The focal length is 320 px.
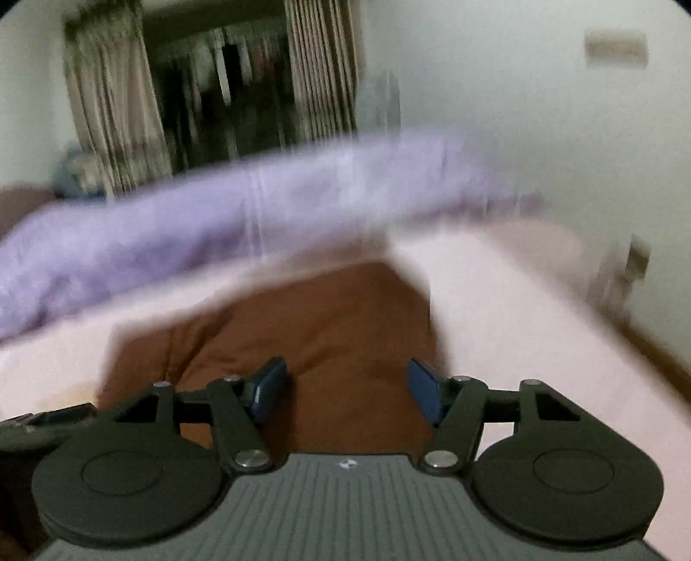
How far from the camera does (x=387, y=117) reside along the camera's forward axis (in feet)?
6.709

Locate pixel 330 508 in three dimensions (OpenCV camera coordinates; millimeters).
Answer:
(-3, 36, 43)

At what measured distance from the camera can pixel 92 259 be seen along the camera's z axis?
1.587 ft

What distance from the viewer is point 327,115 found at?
235.2 cm

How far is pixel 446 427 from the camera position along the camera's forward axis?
0.220 ft

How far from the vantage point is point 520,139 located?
106.7 centimetres

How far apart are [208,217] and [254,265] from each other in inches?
5.32

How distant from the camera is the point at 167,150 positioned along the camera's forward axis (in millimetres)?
1946

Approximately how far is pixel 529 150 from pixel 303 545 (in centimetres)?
137.0

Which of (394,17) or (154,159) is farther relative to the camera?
(154,159)

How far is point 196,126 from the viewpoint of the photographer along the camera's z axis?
7.829 ft

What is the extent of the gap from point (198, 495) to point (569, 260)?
48.0cm

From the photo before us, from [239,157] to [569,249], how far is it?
2.885 m

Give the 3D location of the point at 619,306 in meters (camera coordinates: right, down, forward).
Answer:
(0.437, 0.029, 0.377)

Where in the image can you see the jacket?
(311,337)

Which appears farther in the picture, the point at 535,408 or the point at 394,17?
the point at 394,17

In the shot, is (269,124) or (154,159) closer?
(154,159)

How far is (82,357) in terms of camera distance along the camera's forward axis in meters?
0.311
